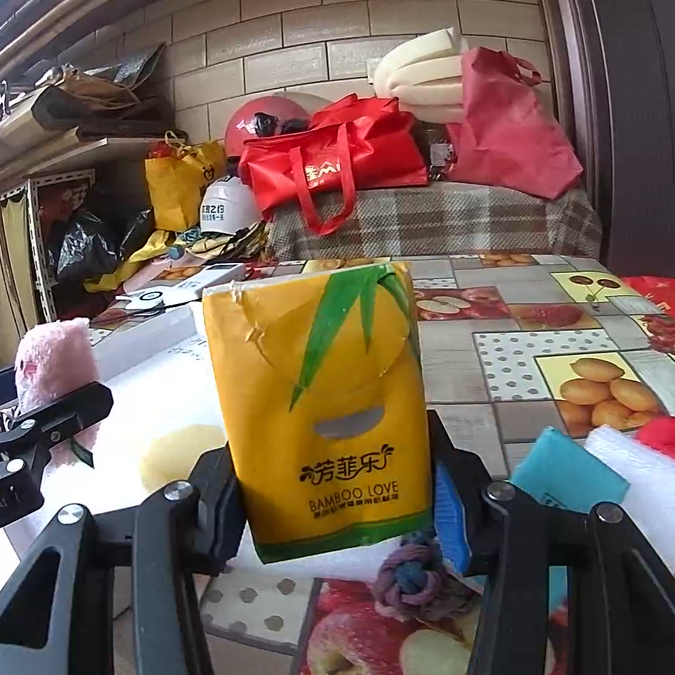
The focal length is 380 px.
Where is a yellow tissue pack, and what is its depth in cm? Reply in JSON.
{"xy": [324, 407], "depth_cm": 8.9}
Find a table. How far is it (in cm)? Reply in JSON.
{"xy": [530, 358], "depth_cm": 33.5}
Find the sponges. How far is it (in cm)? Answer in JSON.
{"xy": [648, 482], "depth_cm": 12.7}
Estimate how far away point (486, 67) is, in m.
0.628
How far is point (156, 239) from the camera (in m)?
0.984
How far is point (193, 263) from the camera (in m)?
0.898
